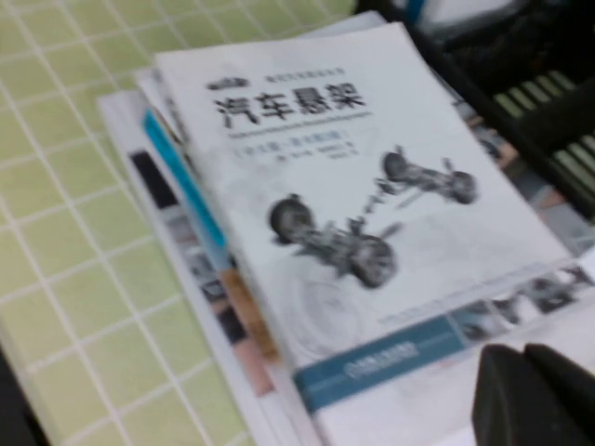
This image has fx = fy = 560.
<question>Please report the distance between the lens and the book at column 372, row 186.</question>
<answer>33.7 centimetres or so.</answer>
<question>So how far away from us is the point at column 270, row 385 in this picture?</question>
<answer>That's 31.2 centimetres.</answer>
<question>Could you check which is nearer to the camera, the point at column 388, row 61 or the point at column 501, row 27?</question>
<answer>The point at column 388, row 61 is closer to the camera.</answer>
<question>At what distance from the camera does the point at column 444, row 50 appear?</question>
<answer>The camera is 46.0 centimetres from the point at column 444, row 50.</answer>
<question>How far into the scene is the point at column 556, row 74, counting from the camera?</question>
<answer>52.8 centimetres or so.</answer>
